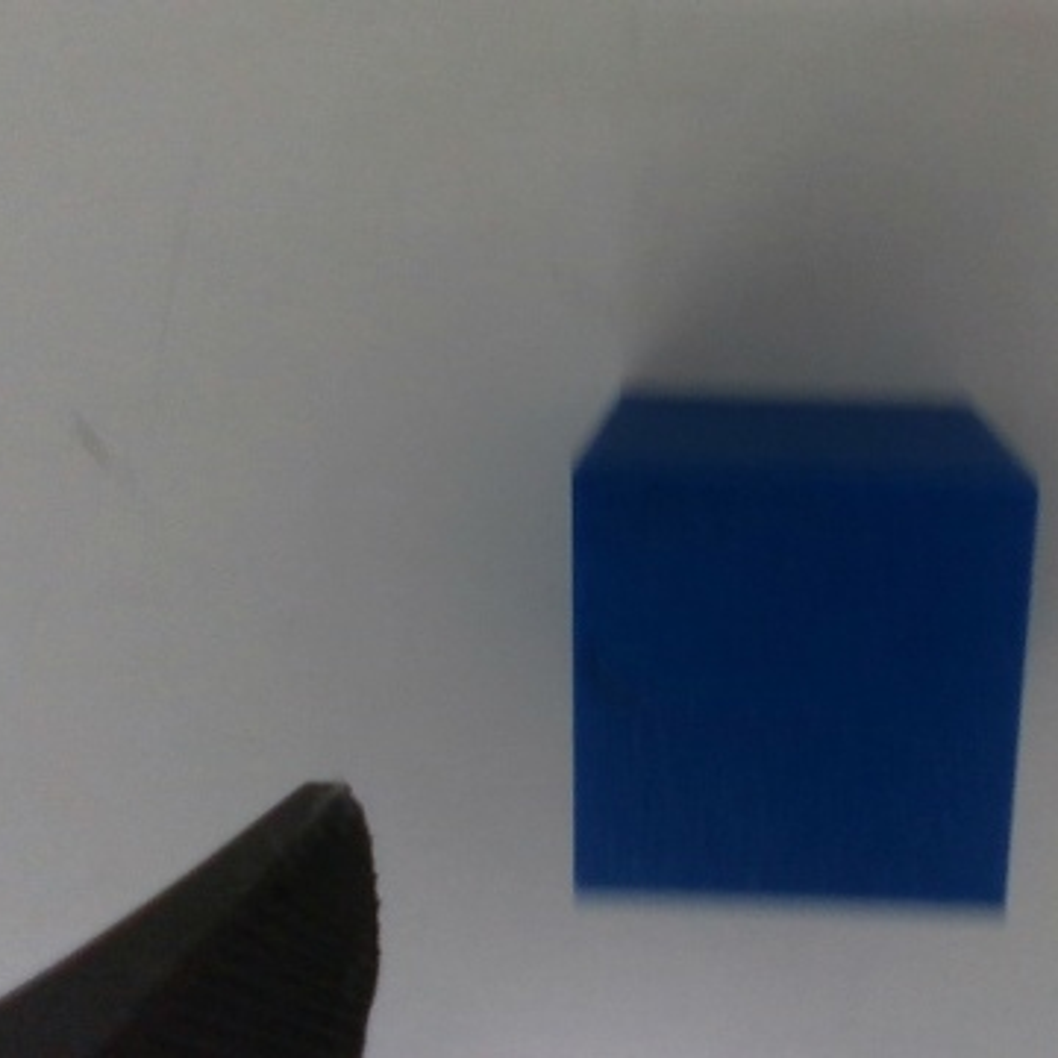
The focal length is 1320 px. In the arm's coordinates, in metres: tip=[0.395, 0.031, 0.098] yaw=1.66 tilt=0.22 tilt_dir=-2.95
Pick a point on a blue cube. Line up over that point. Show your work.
Blue cube: at (806, 530)
Spot straight below the gripper: (761, 793)
Error right in the picture ~ 0.005 m
Error up in the picture ~ 0.030 m
Picture right, in the arm's axes = (cos(yaw), sin(yaw)) = (cos(1.66), sin(1.66)) = (-0.089, 0.996)
Picture up, in the arm's axes = (-sin(yaw), cos(yaw)) = (-0.996, -0.089)
Move = error right * picture right + error up * picture up = 0.005 * (-0.089, 0.996) + 0.030 * (-0.996, -0.089) = (-0.030, 0.002) m
New position = tip + move = (0.395, 0.031) + (-0.030, 0.002) = (0.365, 0.033) m
Distance to move = sqrt((-0.030)**2 + 0.002**2) = 0.030 m
Already lined up (within 0.02 m)? 0.030 >= 0.02, so no
